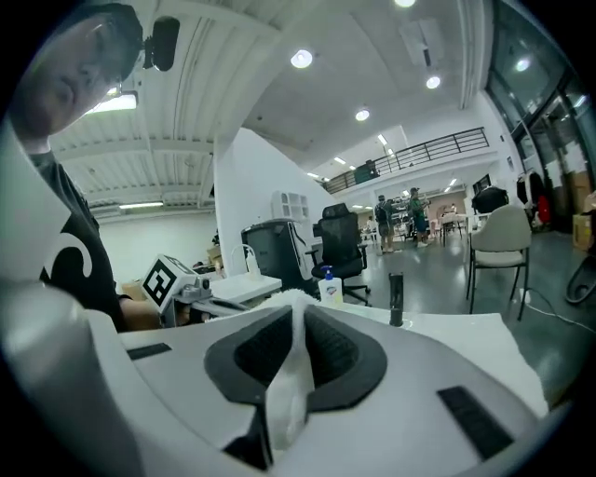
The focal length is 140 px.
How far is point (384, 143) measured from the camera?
16.821ft

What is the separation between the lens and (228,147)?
1.69m

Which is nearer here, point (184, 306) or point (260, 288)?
point (184, 306)

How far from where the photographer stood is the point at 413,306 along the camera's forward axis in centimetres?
105.5

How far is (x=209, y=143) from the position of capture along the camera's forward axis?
73.42 inches

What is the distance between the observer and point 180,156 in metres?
1.93

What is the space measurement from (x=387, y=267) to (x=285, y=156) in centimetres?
377.4

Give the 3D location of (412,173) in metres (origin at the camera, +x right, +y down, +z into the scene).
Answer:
(4.496, -2.505, 4.447)

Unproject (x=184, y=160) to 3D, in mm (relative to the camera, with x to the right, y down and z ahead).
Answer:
(-2243, -1474, 2077)

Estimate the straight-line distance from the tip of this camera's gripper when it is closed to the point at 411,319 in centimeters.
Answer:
50.8

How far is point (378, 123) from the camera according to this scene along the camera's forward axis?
15.083ft

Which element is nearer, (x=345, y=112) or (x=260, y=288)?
(x=260, y=288)

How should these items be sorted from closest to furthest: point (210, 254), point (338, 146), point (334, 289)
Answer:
point (334, 289) < point (210, 254) < point (338, 146)

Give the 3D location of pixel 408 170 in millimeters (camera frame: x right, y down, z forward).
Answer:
(4317, -2636, 4442)

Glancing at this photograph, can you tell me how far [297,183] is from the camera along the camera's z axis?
3802 mm

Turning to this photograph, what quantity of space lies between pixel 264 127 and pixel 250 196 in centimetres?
472.0

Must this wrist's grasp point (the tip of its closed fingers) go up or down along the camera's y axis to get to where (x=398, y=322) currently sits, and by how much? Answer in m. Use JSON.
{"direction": "down", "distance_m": 0.226}

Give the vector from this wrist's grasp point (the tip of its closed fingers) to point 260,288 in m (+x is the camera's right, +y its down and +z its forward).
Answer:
(-0.281, 0.327, 0.857)

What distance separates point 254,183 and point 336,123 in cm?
551.4

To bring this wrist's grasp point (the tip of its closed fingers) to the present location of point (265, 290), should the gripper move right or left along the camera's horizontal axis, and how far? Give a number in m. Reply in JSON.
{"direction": "left", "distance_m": 0.246}

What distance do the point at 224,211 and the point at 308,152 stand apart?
697.6 centimetres

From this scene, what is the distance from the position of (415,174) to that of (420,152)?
3.671 feet

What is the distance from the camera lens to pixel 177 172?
2322 mm

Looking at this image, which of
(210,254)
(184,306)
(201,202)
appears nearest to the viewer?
(184,306)

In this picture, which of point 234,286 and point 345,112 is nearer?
point 234,286

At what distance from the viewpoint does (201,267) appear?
2179 mm

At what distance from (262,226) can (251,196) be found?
1529 millimetres
